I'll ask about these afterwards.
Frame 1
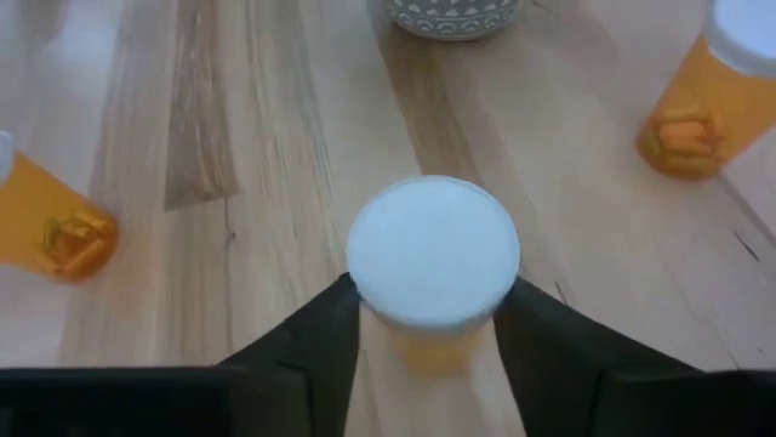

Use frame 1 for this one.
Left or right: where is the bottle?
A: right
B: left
A
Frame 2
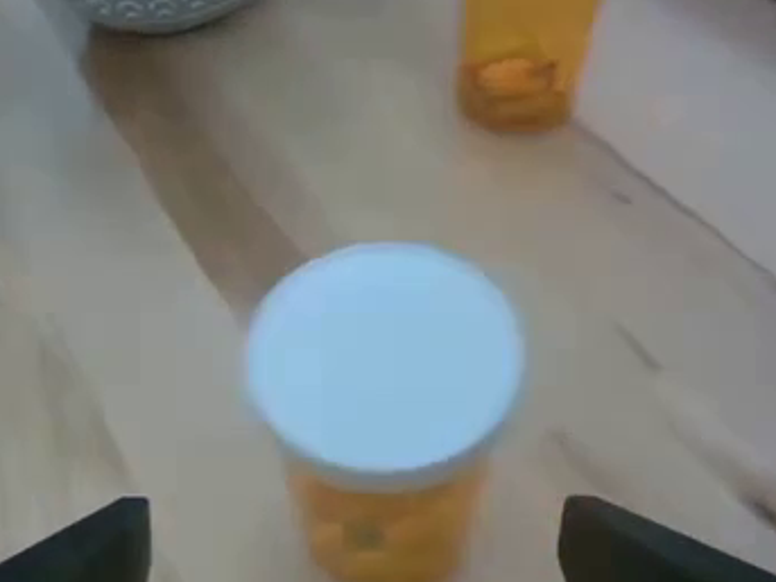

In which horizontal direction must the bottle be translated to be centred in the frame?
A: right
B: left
B
